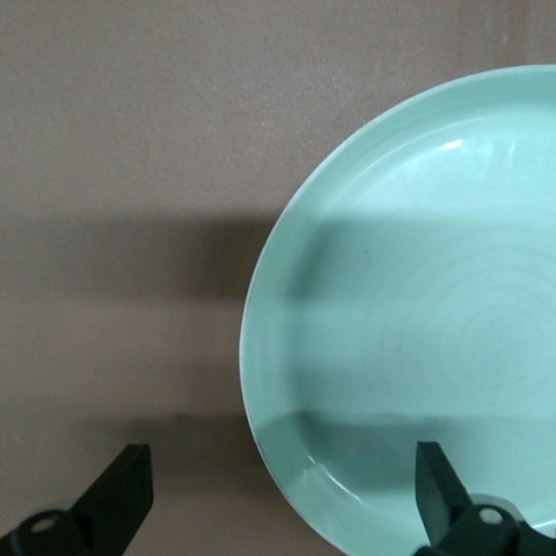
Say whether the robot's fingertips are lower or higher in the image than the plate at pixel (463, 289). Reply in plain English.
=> The robot's fingertips are lower in the image.
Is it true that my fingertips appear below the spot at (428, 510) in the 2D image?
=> No.
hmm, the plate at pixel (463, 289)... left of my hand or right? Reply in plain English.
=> For alignment with the plate, the direction of travel is right.
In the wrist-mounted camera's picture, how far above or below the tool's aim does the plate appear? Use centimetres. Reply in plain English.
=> In the eye-in-hand camera, the up/down gap between the gripper's aim and the plate is 6.1 centimeters up.
